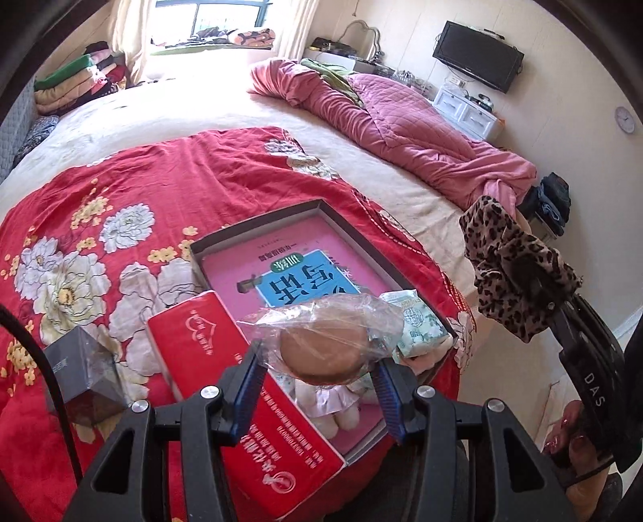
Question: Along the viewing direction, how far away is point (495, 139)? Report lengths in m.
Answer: 1.397m or so.

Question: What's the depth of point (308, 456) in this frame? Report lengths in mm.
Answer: Around 138mm.

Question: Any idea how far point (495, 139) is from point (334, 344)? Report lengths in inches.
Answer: Roughly 90.0in.

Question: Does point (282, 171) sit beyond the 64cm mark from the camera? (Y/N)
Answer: N

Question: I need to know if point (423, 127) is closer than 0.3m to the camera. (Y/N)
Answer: N

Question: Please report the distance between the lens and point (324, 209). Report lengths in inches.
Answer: 15.5in or so.

